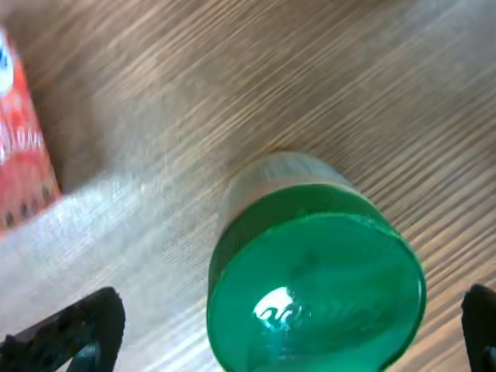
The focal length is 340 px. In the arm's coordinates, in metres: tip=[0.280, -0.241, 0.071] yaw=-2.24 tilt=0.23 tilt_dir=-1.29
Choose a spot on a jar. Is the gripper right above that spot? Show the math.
Jar: pixel (315, 289)
Spot straight below the gripper: (291, 305)
Error right in the image: about 0.006 m
Error up in the image: about 0.006 m
Image right, in the arm's axes = (cos(yaw), sin(yaw)) = (cos(-2.24), sin(-2.24)) = (-0.620, -0.784)
Image up, in the arm's axes = (-sin(yaw), cos(yaw)) = (0.784, -0.620)
Move = error right * image right + error up * image up = 0.006 * (-0.620, -0.784) + 0.006 * (0.784, -0.620) = (0.001, -0.008) m
New position = tip + move = (0.280, -0.241) + (0.001, -0.008) = (0.281, -0.249) m
Distance to move = sqrt(0.001^2 + (-0.008)^2) = 0.008 m
Lined up (within 0.02 m)? 0.008 < 0.02, so yes
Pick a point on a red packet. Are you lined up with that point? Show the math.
Red packet: pixel (0, 134)
Spot straight below the gripper: (291, 305)
Error right in the image: about -0.098 m
Error up in the image: about 0.043 m
Image right, in the arm's axes = (cos(yaw), sin(yaw)) = (cos(-2.24), sin(-2.24)) = (-0.620, -0.784)
Image up, in the arm's axes = (-sin(yaw), cos(yaw)) = (0.784, -0.620)
Move = error right * image right + error up * image up = -0.098 * (-0.620, -0.784) + 0.043 * (0.784, -0.620) = (0.094, 0.050) m
New position = tip + move = (0.280, -0.241) + (0.094, 0.050) = (0.374, -0.191) m
Distance to move = sqrt(0.094^2 + 0.050^2) = 0.106 m
Lined up (within 0.02 m)? 0.106 >= 0.02, so no
